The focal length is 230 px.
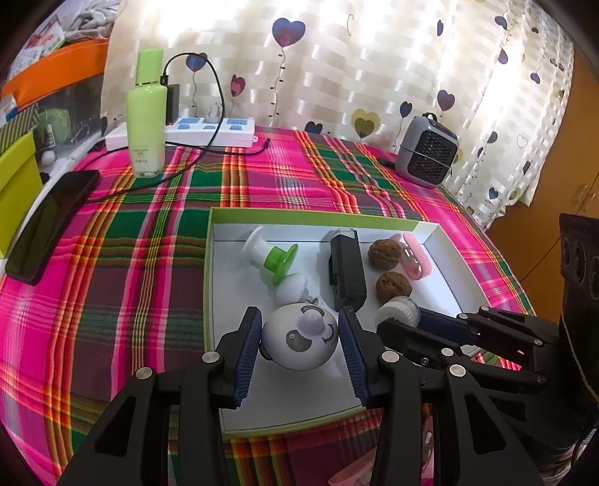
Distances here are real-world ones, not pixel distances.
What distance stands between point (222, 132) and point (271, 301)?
0.266 metres

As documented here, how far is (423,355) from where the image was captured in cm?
10.1

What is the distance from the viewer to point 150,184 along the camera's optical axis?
210 mm

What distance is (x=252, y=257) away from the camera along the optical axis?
154mm

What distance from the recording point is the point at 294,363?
0.337 feet

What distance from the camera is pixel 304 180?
0.935ft

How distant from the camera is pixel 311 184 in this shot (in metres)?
0.282

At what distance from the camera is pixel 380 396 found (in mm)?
63

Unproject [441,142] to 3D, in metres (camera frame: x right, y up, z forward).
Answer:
(0.259, 0.204, 0.325)

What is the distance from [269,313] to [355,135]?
0.506 m

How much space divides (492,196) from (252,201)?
0.930 m

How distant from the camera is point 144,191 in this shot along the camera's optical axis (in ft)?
0.666

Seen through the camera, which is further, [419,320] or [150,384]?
[419,320]

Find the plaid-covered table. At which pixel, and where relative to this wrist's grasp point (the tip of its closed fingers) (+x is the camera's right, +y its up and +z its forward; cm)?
[112, 262], offset (-15.0, 2.8, 1.0)

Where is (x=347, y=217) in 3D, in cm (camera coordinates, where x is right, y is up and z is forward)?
(4.1, 3.2, 19.3)

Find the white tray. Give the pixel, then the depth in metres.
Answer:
[431, 239], 0.241 metres

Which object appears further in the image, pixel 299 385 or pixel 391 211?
pixel 391 211

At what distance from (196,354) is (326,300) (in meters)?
0.100

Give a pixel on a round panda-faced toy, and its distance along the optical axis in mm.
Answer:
[300, 342], 105 mm

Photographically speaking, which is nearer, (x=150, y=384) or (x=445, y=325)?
(x=150, y=384)
